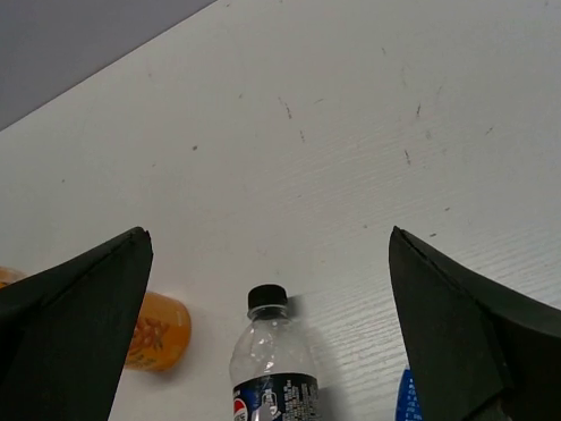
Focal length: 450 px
### Locate the orange bottle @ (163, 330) in 3D relative to the camera. Output x, y, z in inches, where the axes are x forward, y right, z up.
(13.9, -3.9, -4.4)

### From the spot where the gripper fingertips meet, where is the blue label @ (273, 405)? I want three numbers in inches, along the camera axes x forward, y right, z up.
(4.6, -0.1, -4.5)

